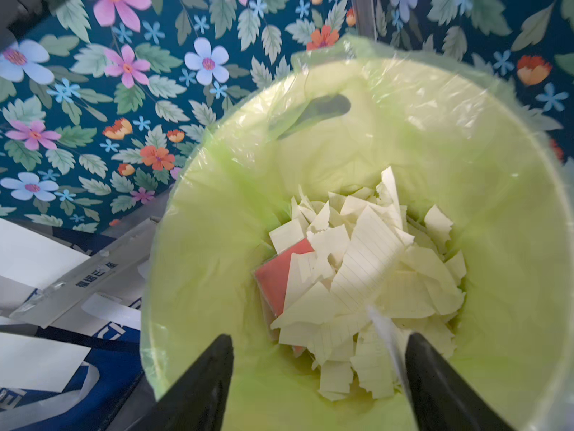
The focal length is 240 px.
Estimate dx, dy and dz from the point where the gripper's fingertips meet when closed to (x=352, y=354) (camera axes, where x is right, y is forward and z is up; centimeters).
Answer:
(5.8, 15.0, -8.5)

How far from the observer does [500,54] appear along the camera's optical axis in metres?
0.275

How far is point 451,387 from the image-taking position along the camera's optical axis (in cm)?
6.5

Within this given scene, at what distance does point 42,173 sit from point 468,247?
841 mm

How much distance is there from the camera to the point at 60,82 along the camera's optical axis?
0.494m

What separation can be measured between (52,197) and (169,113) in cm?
36.4

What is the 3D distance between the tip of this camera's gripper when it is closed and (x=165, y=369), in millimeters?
107

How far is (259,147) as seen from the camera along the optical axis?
211 mm

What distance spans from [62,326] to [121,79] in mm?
428

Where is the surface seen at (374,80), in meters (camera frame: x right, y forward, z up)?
(0.065, 0.170, 0.093)

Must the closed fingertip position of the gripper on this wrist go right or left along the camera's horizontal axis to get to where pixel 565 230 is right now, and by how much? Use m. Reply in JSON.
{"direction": "right", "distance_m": 0.118}

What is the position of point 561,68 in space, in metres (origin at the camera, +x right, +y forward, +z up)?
(0.286, 0.217, 0.143)

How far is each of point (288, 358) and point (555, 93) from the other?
39.6 centimetres

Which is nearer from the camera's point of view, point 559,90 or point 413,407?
point 413,407

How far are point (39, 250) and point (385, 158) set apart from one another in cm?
54.1

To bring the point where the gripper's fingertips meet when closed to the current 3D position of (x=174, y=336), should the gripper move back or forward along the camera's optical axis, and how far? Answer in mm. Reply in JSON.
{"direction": "forward", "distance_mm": 77}

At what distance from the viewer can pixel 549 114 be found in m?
0.250

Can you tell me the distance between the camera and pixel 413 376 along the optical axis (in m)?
0.088

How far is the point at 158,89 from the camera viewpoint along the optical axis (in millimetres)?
550

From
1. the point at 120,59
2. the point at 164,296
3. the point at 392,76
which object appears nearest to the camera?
the point at 392,76

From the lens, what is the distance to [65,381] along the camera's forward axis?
16.66 inches

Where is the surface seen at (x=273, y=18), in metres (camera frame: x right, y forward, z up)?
(-0.024, 0.480, 0.368)

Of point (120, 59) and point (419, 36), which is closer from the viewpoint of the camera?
point (419, 36)

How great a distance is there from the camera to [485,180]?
0.154 metres

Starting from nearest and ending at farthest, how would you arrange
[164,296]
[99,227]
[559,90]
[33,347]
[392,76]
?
[392,76] → [164,296] → [559,90] → [33,347] → [99,227]

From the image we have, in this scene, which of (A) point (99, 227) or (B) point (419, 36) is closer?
(B) point (419, 36)

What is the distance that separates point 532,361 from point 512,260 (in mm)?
65
